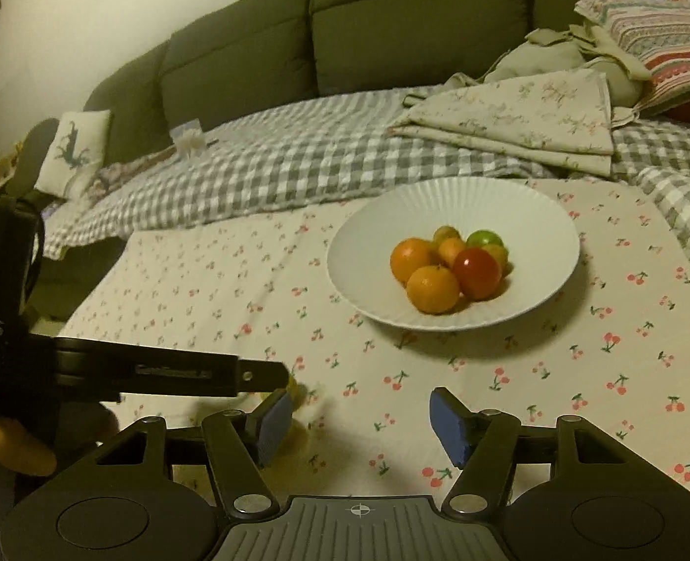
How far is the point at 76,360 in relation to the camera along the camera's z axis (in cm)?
12.2

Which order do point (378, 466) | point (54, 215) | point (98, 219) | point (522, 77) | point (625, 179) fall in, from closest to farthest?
point (378, 466)
point (625, 179)
point (522, 77)
point (98, 219)
point (54, 215)

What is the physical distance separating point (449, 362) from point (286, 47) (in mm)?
1000

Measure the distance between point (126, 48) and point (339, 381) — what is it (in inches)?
67.18

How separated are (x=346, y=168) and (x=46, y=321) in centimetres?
144.8

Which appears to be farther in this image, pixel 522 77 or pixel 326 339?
pixel 522 77

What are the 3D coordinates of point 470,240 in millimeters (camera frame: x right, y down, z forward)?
(108, -36, 305)

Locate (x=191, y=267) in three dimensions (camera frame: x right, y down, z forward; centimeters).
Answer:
(-20.7, -1.9, 46.7)

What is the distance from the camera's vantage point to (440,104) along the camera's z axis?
0.521 metres

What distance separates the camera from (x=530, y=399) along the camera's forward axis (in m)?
0.201

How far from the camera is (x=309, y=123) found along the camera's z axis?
2.157 feet

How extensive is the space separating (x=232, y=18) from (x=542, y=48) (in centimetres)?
91.6

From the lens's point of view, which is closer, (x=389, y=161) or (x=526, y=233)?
(x=526, y=233)

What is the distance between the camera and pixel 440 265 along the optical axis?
274 mm

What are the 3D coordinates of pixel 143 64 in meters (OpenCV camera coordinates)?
(-0.783, -0.850, 1.094)

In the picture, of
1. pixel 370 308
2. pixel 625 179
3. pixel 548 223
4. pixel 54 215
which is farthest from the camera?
pixel 54 215

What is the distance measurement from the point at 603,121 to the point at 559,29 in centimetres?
49.6

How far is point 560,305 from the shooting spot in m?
0.248

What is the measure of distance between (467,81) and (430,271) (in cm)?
57.4

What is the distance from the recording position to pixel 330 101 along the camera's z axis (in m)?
0.824

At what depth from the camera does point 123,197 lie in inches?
26.78

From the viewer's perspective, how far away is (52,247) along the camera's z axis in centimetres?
80.5

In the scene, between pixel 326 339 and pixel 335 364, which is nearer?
pixel 335 364
